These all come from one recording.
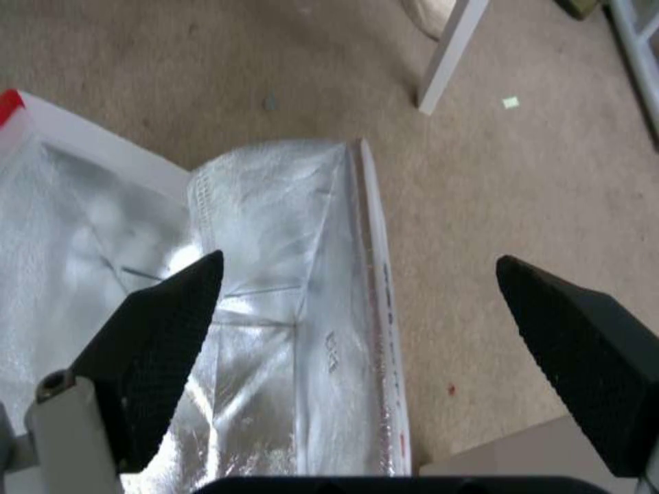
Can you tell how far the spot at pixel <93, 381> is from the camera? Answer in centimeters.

6 cm

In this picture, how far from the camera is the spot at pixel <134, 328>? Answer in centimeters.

7 cm

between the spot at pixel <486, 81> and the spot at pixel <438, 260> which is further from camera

the spot at pixel <486, 81>

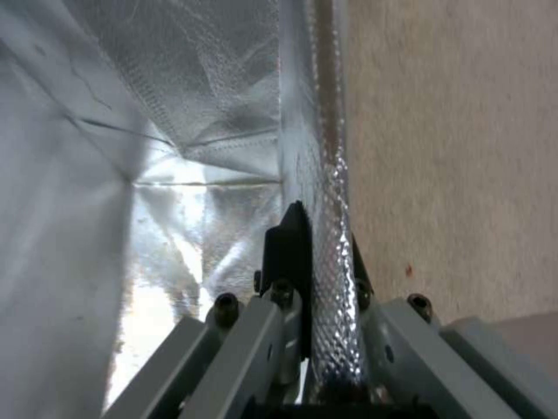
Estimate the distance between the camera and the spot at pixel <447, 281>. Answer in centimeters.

40 cm

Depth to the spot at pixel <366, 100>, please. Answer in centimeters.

46 cm

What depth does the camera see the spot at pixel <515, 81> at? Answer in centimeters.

54 cm

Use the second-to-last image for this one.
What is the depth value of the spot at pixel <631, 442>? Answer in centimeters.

7 cm

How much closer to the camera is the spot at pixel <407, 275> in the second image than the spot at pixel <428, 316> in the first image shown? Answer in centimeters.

11 cm

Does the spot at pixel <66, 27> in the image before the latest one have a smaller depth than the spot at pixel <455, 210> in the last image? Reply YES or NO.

NO

